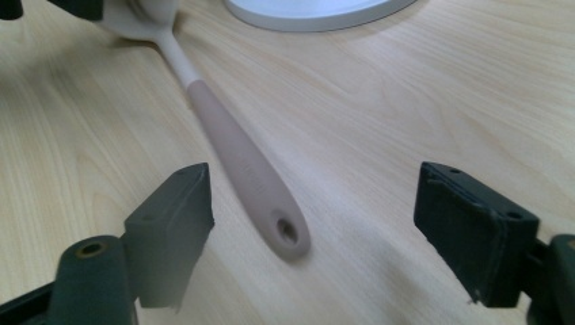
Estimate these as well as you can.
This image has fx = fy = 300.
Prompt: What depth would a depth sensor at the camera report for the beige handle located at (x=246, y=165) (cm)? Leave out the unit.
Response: 16.7

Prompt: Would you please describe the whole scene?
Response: A kitchen utensil with a long brownish handle lies diagonally on a light wood-grain surface, with the hole at the end of its handle between two dark gripper jaws. Part of a pale, rounded object is visible at the top edge.

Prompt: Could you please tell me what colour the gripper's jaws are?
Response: The gripper's jaws are black.

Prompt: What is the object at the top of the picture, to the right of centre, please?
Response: A pale, rounded object, only partly visible

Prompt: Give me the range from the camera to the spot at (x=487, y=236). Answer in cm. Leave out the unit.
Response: 6.8

